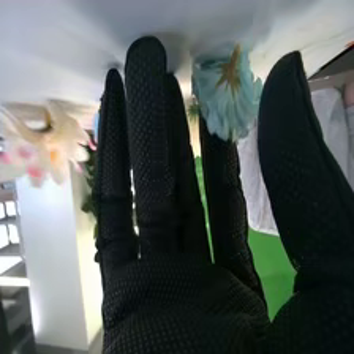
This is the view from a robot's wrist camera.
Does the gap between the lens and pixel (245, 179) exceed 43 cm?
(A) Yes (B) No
A

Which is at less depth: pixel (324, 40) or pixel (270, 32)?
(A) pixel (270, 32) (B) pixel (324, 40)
A

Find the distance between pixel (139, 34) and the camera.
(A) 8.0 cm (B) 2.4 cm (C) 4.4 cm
A

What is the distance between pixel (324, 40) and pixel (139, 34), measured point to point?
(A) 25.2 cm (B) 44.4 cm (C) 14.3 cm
C

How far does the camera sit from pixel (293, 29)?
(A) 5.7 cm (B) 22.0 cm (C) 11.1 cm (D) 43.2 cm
C

